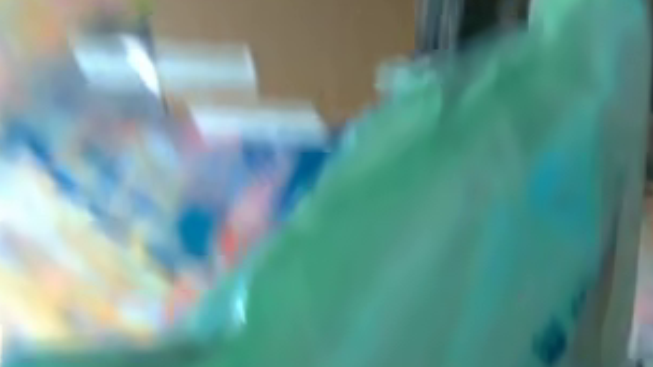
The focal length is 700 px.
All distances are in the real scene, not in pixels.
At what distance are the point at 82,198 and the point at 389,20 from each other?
1.731ft

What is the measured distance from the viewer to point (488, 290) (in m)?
0.067

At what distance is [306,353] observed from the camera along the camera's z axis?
2.46 inches

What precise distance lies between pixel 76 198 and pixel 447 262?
1090mm

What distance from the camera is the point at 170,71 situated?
0.963m

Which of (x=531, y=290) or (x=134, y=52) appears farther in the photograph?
(x=134, y=52)

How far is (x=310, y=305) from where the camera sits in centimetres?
6.5

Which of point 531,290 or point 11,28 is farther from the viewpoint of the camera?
point 11,28

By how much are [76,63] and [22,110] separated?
114mm

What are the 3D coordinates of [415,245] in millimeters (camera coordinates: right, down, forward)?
(9, 6, 68)

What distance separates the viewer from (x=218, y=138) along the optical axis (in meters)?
1.007

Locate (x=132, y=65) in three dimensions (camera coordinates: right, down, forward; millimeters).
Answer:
(-242, -148, 969)

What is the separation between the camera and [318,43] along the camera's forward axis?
0.913 meters

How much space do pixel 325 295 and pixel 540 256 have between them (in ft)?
0.074

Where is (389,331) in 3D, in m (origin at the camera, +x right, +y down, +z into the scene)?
(0.006, 0.014, 0.063)

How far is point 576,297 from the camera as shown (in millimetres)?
69

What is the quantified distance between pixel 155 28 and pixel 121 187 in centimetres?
25.6

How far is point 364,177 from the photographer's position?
72 mm

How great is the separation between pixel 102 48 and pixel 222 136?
18.0 cm

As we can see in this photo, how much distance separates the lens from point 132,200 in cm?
108.2
